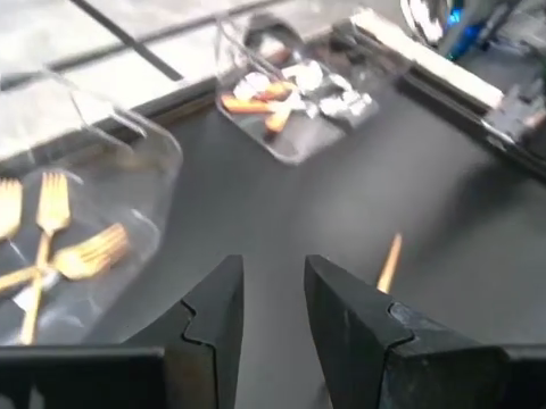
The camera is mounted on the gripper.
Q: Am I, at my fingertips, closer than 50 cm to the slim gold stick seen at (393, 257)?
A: yes
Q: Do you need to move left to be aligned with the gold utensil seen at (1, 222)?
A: yes
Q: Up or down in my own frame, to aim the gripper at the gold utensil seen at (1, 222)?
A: down
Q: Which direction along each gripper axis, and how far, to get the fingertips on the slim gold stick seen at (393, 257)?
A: right: 0.146 m / down: 0.123 m / forward: 0.245 m
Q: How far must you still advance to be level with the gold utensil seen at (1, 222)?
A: 0.197 m
